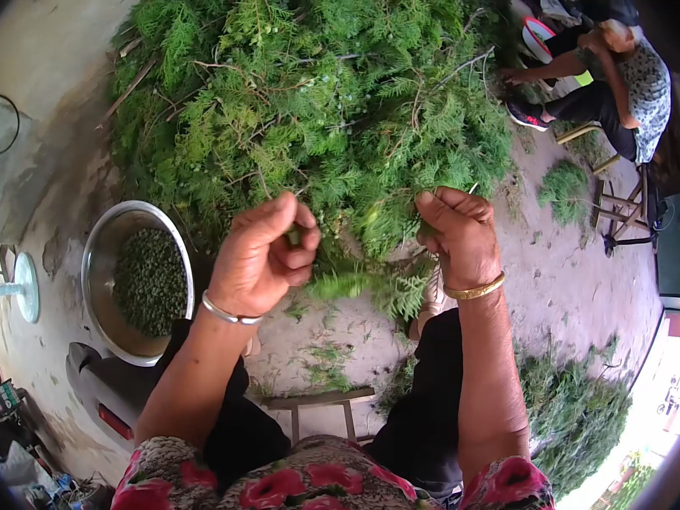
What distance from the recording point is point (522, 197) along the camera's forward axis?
72.3cm

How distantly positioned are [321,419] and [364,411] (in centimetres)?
13.3

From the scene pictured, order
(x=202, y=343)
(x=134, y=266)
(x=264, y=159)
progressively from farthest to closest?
1. (x=134, y=266)
2. (x=264, y=159)
3. (x=202, y=343)

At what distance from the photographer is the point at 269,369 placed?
0.686m

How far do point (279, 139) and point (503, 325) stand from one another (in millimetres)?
538

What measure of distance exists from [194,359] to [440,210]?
0.262 meters

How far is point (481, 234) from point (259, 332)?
0.635 meters

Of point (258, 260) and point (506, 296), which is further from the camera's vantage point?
point (506, 296)

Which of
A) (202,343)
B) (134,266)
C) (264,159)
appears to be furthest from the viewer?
(134,266)

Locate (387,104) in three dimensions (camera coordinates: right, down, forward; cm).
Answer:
(11.8, -36.0, 54.8)

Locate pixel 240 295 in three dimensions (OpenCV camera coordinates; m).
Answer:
(-0.084, 0.035, 0.209)

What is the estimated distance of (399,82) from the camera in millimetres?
423

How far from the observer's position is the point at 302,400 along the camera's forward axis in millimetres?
671

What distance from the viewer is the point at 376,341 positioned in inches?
27.69

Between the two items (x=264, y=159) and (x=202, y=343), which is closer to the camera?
(x=202, y=343)

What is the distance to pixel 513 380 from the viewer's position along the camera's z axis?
20.5cm

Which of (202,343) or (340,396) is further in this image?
(340,396)

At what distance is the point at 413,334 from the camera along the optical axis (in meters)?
0.669

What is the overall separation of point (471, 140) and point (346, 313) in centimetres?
61.0

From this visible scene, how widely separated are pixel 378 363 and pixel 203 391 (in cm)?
58.1

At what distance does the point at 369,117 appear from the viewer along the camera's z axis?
557 millimetres

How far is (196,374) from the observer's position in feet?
0.654

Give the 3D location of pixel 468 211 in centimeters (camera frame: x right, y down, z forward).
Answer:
(11.9, -3.9, 21.9)
